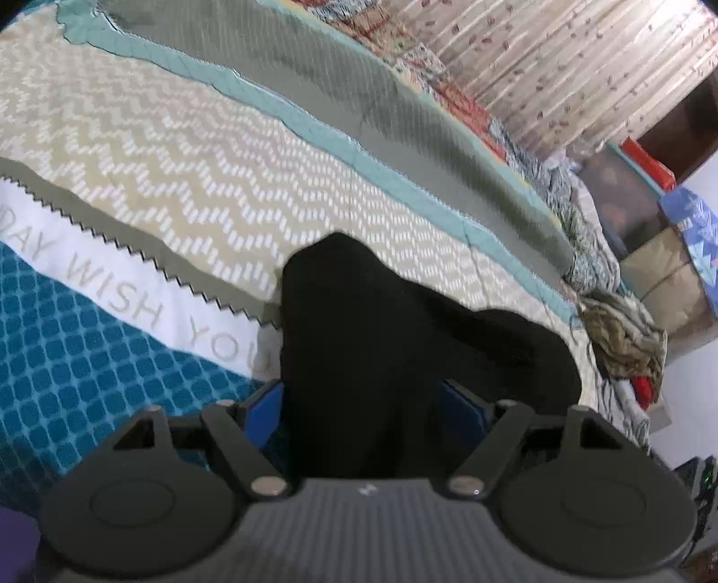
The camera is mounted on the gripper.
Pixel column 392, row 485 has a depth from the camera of 2.4 in.
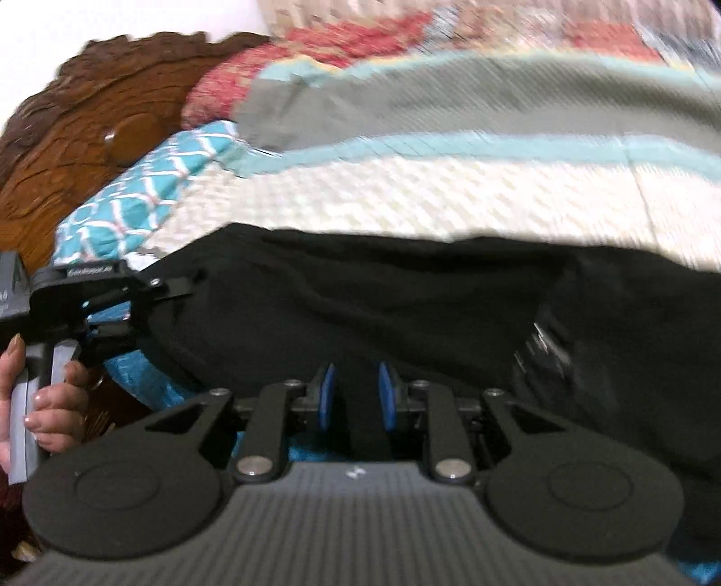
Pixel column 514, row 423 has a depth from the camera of 2.8 in.
